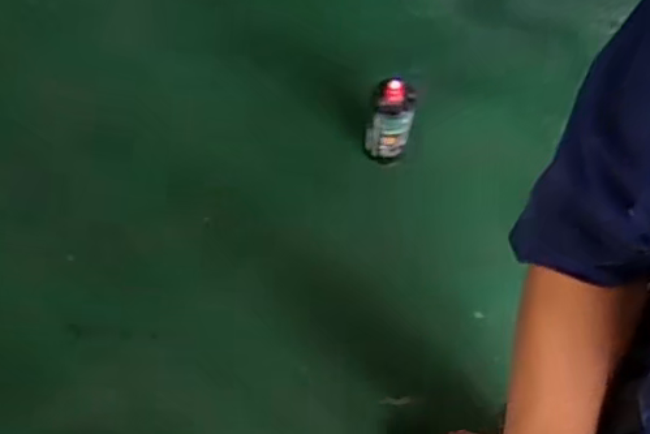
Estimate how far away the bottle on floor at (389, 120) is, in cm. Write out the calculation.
Endpoints: (401, 78), (379, 162)
Physical size ≈ 17.1 cm
Apparent size = √((401 - 379)² + (162 - 78)²) = 87 px
Focal length ≈ 750 px
Distance from the camera = focal length · physical size / apparent size = 750 · 17.1 / 87 = 147.4 cm
